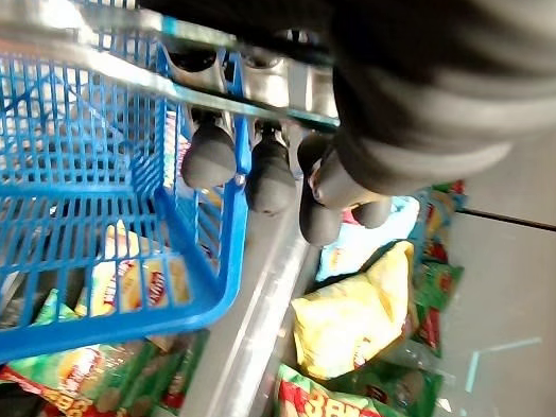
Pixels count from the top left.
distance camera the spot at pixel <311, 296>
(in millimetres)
Roughly 430 mm
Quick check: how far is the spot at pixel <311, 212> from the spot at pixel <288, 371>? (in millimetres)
Roughly 347 mm
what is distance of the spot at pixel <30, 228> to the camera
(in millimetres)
Roughly 311 mm
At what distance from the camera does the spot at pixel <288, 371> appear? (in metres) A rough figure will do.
Roughly 0.41 m
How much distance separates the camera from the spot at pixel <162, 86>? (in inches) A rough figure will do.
Roughly 4 in
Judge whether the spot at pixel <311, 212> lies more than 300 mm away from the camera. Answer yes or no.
No
